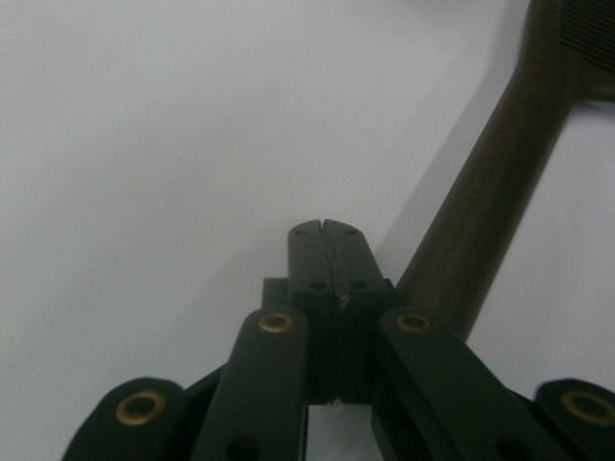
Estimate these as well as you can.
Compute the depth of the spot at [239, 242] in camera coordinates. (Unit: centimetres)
12.3cm
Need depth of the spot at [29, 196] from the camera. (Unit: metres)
0.131m
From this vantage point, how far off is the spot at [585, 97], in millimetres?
133mm
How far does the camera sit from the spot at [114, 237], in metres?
0.124m
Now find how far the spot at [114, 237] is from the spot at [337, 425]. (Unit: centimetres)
8.3cm
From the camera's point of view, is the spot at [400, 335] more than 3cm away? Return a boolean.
true
